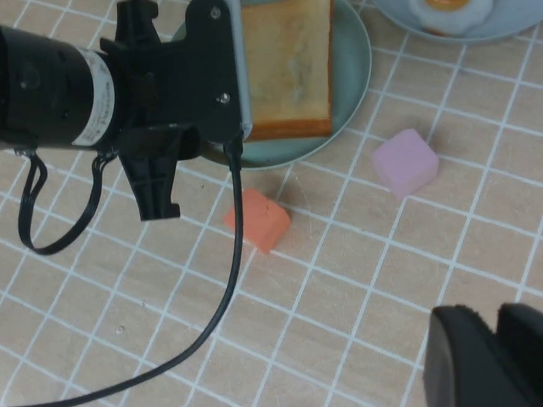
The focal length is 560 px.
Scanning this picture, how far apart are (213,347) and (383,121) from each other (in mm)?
236

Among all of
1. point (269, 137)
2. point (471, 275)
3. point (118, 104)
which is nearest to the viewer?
point (118, 104)

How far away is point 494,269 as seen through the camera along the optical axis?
415 millimetres

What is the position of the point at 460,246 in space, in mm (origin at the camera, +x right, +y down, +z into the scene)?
(144, 33, 426)

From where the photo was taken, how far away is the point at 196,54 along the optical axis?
0.28 metres

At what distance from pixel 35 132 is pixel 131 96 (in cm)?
5.5

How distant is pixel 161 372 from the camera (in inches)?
17.14

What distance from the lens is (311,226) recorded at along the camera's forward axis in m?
0.46

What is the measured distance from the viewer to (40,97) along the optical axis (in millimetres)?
240

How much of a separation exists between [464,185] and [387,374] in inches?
6.23

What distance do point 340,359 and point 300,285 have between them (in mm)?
64

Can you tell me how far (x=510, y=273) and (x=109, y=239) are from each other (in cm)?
33.0

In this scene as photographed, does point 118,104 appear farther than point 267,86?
No

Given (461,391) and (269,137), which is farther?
(269,137)

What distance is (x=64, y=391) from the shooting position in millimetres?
454

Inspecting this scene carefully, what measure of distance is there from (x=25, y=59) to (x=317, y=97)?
0.840ft

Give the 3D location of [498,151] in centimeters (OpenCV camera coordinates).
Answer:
(17.9, -4.1, 44.6)

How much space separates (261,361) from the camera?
0.43 metres

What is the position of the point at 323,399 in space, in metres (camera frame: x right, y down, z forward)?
(0.038, 0.144, 0.409)

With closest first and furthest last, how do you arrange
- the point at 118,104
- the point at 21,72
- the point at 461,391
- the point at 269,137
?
the point at 461,391
the point at 21,72
the point at 118,104
the point at 269,137

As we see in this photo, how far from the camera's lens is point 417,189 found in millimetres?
448

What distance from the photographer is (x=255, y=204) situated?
43.4 cm

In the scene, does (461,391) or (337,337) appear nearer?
(461,391)
